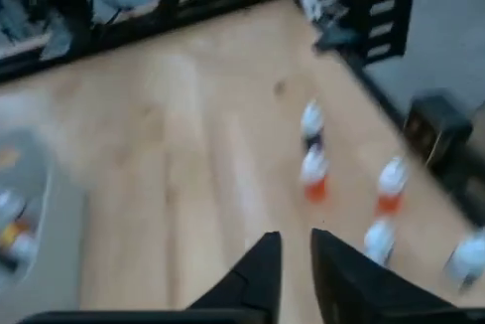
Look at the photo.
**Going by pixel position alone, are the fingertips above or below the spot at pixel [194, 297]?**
above

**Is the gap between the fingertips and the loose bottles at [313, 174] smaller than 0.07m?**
no

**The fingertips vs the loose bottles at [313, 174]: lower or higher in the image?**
lower

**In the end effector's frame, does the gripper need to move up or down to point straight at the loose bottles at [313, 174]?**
down

